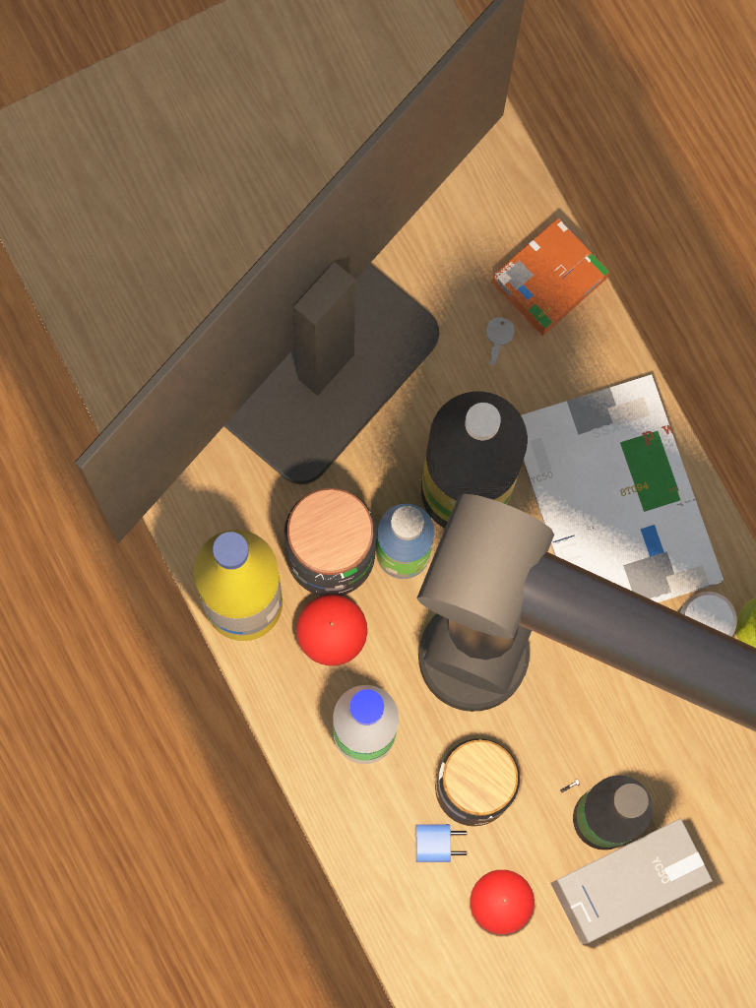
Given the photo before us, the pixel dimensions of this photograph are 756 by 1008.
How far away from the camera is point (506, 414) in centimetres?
222.5

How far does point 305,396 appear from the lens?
8.154 ft

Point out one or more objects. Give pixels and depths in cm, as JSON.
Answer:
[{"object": "monitor", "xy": [312, 304], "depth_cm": 222.4}, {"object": "book", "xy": [619, 491], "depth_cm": 246.7}]

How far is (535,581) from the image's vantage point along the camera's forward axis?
6.361 feet

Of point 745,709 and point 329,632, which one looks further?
point 329,632

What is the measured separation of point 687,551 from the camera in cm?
245.7

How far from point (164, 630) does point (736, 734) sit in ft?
3.031

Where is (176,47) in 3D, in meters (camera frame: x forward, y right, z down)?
(2.563, -0.205, -0.464)

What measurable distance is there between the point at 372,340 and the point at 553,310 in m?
0.181

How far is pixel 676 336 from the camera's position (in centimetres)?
320.9

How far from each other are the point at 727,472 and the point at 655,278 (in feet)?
0.877

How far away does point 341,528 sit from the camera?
233.8 centimetres

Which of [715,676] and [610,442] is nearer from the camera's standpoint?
[715,676]

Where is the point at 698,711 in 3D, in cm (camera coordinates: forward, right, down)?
(244.2, 31.0, 20.1)

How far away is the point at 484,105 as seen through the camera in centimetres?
230.7

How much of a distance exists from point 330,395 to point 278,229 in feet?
0.593

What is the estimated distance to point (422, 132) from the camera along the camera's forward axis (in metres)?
2.166

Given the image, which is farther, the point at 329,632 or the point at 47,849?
the point at 47,849
